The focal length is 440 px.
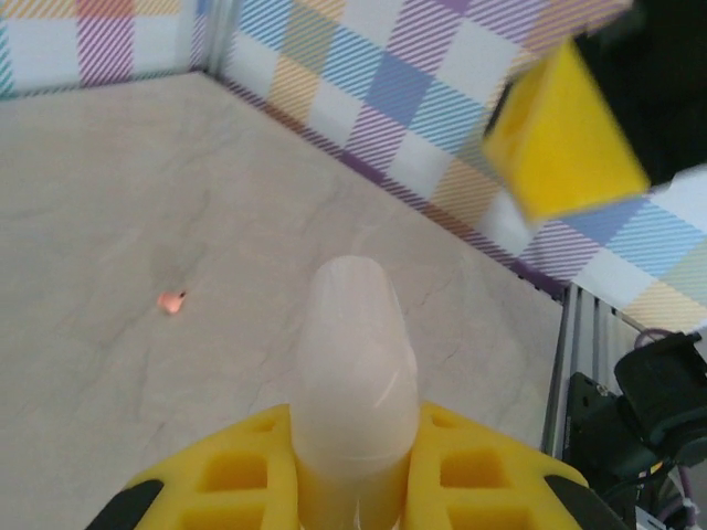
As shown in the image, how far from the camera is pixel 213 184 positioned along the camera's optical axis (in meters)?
0.53

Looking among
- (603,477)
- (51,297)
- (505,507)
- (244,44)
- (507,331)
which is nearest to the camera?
(505,507)

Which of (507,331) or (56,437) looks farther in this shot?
(507,331)

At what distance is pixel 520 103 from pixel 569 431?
418mm

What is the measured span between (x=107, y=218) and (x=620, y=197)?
44.4cm

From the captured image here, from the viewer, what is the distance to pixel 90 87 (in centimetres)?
61.7

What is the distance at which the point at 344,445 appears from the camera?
0.202 feet

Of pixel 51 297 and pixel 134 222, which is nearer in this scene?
pixel 51 297

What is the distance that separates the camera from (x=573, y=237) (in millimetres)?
663

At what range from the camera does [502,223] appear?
2.307ft

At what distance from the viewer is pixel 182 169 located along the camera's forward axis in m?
0.54

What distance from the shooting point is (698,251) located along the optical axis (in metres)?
0.60

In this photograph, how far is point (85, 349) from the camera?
1.080ft

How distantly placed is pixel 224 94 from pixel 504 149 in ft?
2.29

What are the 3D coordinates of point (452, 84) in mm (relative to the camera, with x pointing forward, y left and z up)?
(645, -157, 272)

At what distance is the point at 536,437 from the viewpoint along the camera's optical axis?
1.413ft

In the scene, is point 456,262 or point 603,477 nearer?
point 603,477

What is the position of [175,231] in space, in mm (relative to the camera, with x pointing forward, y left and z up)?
(454, 181, 37)

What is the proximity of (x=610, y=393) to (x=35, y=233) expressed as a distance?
0.63 m

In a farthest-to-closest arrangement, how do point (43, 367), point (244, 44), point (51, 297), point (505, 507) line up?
point (244, 44)
point (51, 297)
point (43, 367)
point (505, 507)

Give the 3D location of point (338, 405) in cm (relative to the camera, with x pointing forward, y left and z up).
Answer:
(6.1, 0.1, -2.0)

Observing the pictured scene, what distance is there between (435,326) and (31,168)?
463mm

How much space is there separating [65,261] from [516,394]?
46.1cm
